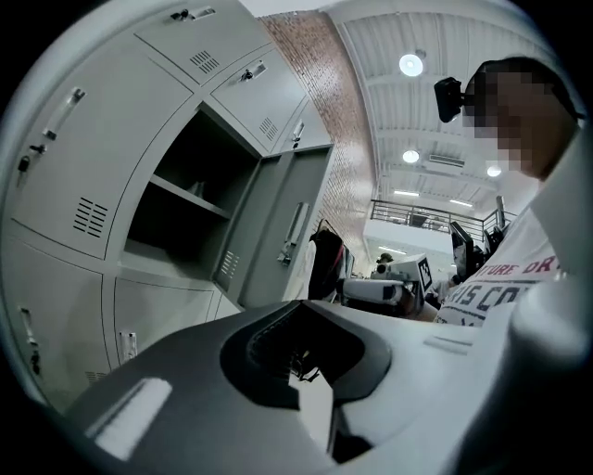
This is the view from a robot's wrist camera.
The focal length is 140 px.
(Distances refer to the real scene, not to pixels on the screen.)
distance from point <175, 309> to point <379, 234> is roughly 511.7 cm
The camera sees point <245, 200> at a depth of 40.3 cm.
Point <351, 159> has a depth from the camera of 235.7 cm.
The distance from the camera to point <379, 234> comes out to 433.3 cm.
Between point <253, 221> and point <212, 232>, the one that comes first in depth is point <253, 221>.
